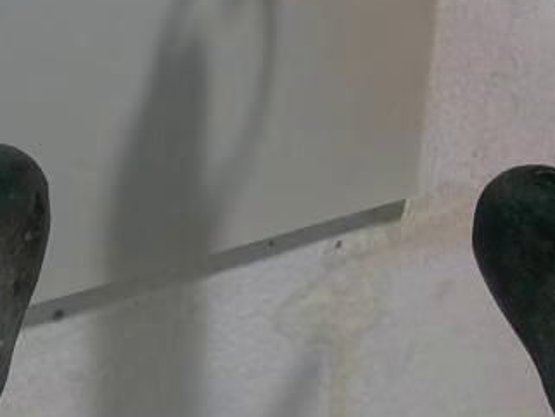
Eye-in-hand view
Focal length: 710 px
<question>How far away does the spot at (452,128) sit from the point where this was shot? No need to be exact.</question>
<answer>29 cm</answer>
<question>Answer this for the image: the spot at (367,108) closer to the camera than the spot at (376,267)?</question>
<answer>Yes</answer>
<question>Which is further into the scene, the spot at (436,87) or the spot at (536,116)?</question>
<answer>The spot at (536,116)</answer>
<question>What distance separates the spot at (363,137) from the camera? No need to be exact.</question>
<answer>26 cm</answer>
